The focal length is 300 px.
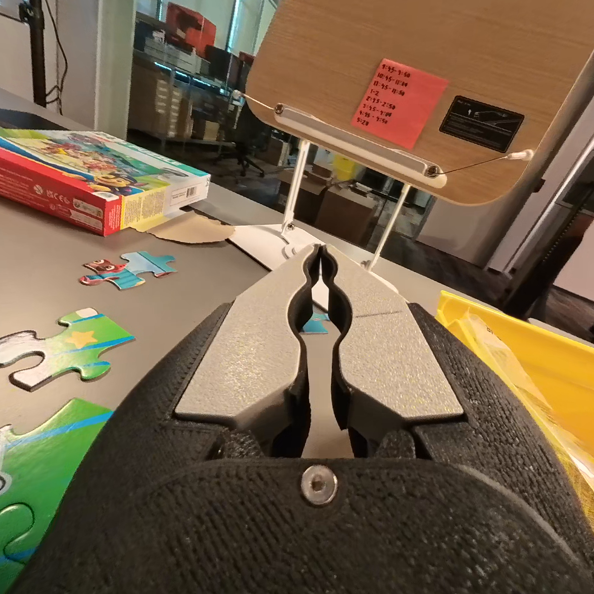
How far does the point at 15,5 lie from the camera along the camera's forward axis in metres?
2.420

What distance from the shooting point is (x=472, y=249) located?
3.651 m

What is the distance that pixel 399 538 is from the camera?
0.046 metres

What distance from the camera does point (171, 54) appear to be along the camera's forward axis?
9.929 ft

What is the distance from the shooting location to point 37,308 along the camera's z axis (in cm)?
21.8

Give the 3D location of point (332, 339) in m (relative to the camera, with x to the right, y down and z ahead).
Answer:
(0.036, 0.037, 0.290)

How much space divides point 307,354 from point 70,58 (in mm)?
3842

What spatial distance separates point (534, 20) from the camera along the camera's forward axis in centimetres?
25.4

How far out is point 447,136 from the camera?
0.958ft

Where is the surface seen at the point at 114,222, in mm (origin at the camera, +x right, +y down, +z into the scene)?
(-181, -79, 318)

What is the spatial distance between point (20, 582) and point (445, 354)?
0.086 meters

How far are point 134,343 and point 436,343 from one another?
201 millimetres

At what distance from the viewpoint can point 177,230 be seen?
0.373 metres

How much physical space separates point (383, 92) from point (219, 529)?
38.7 centimetres

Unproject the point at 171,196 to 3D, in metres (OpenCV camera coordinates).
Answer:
(-0.157, -0.133, 0.394)

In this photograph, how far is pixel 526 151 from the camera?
26.2cm

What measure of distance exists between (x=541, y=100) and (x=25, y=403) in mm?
452

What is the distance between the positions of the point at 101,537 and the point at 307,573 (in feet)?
0.101
